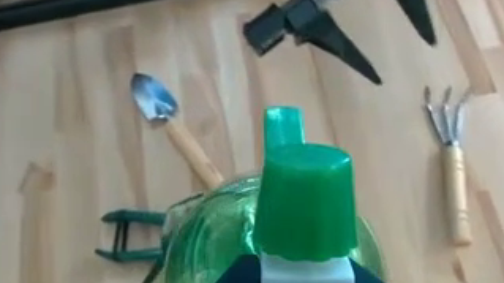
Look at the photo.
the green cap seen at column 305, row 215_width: 16 millimetres
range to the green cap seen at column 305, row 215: 82 millimetres
